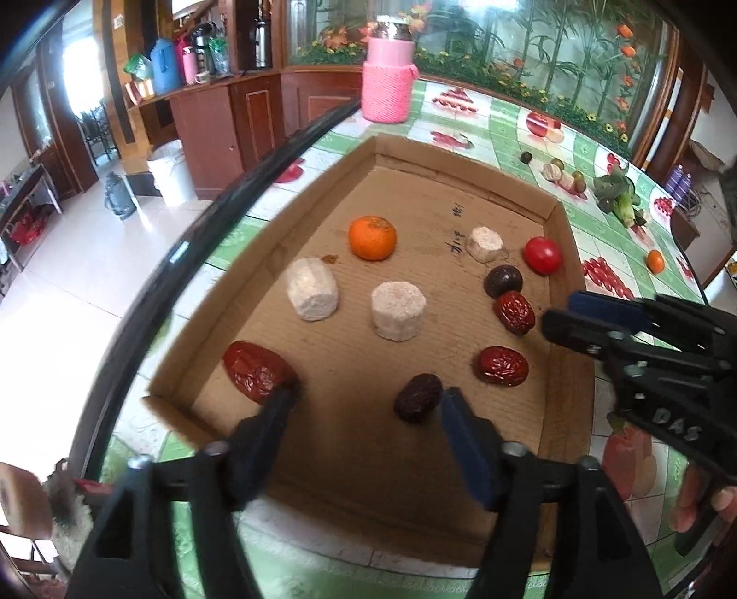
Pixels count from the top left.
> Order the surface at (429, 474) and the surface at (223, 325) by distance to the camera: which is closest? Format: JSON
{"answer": "surface at (429, 474)"}
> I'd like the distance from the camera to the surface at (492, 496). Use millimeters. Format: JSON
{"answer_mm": 59}
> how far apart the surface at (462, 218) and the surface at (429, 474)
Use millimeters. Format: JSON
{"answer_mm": 205}
